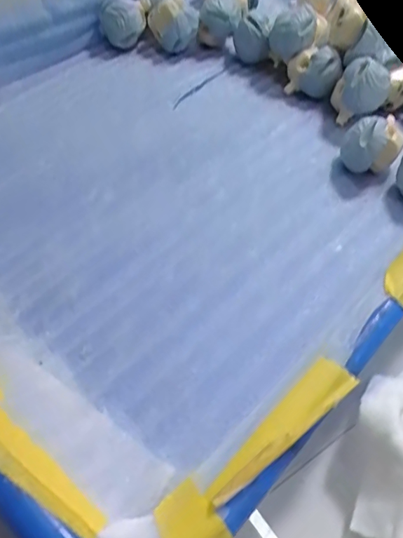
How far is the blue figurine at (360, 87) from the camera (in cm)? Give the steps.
Edges: (360, 57), (360, 116)
Physical span ≈ 3.0 cm
Span in the image = 116 - 57 = 59 px
Focal length ≈ 470 px
Depth = focal length * physical span / span in the image = 470 * 3.0 / 59 = 23.9 cm
